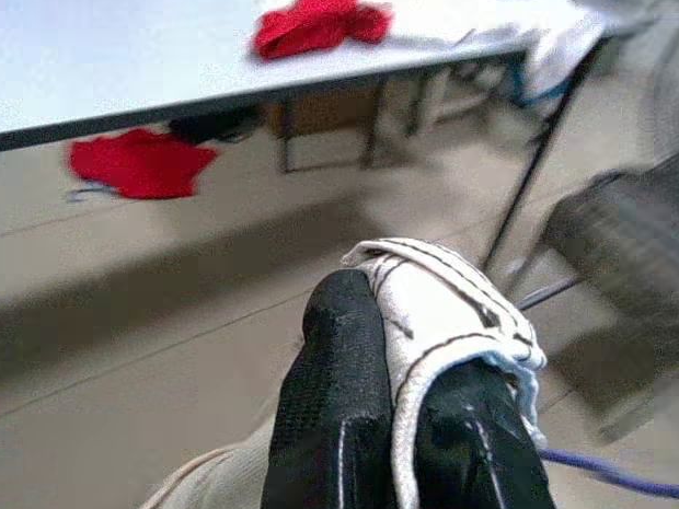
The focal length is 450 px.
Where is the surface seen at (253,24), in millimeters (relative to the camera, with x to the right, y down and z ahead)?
(-105, -281, 544)

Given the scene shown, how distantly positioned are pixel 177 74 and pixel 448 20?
358 mm

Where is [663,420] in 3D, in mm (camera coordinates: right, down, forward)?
(701, 361, 957)

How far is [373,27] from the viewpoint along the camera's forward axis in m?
0.531

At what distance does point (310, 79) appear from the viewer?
0.464m

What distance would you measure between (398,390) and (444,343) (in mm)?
11

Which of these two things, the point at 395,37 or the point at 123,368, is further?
the point at 123,368

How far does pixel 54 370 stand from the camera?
892 millimetres

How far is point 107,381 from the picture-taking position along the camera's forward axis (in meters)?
0.884

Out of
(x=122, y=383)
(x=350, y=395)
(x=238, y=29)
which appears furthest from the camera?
(x=122, y=383)

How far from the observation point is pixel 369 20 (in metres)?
0.535

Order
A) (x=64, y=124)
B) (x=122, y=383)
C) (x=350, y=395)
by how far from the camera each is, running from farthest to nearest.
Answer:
(x=122, y=383) → (x=64, y=124) → (x=350, y=395)

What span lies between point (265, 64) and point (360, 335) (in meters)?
0.468

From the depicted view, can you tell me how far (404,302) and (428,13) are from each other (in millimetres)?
606

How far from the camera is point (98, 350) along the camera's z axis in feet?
3.032

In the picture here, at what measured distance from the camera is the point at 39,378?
881mm

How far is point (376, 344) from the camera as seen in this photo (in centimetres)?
6.5

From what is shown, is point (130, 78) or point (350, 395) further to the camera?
point (130, 78)

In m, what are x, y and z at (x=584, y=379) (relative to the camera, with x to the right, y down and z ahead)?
(0.556, 0.284, 1.005)

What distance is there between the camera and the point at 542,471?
0.058 metres

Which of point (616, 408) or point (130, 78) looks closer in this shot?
point (130, 78)

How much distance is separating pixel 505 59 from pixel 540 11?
0.371ft

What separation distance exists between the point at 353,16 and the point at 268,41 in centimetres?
12.4
